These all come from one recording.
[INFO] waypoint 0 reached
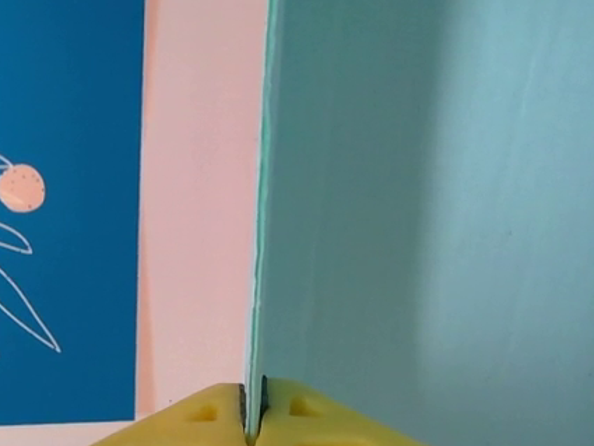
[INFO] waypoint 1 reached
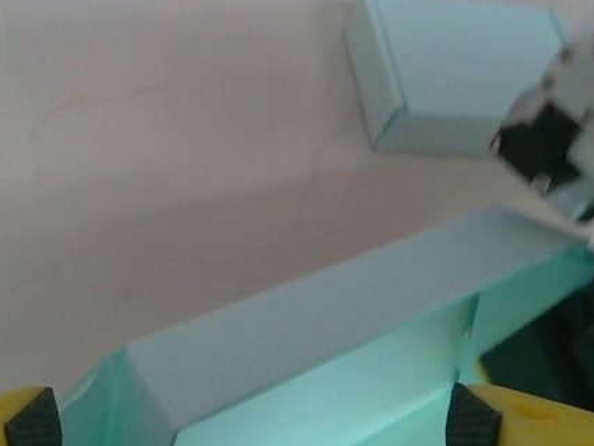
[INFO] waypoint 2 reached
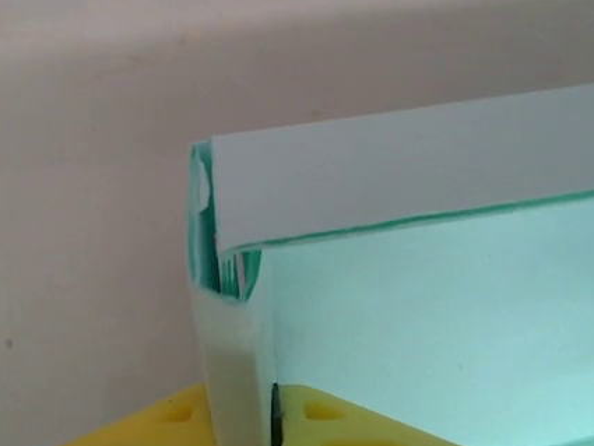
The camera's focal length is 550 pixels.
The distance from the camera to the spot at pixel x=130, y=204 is 14.0 centimetres.
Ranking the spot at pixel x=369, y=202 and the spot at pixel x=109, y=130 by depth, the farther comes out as the spot at pixel x=109, y=130.
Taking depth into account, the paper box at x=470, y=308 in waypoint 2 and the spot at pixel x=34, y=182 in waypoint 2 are 11.9 centimetres apart.
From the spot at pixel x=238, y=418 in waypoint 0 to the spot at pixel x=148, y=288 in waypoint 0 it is 37.1 centimetres.
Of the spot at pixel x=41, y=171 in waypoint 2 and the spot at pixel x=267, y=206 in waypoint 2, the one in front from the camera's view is the spot at pixel x=267, y=206 in waypoint 2.
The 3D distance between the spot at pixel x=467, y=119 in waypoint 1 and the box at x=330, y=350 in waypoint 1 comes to 23.7 centimetres.
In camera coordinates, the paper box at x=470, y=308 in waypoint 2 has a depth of 15.0 centimetres.
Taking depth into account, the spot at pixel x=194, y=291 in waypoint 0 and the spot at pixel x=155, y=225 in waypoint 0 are 6.3 centimetres apart.
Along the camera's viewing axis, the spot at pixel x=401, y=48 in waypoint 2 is 15.7 centimetres out.
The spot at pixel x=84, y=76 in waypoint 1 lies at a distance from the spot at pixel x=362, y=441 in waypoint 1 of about 25.6 centimetres.
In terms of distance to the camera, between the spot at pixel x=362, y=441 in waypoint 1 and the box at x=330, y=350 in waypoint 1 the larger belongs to the spot at pixel x=362, y=441 in waypoint 1.
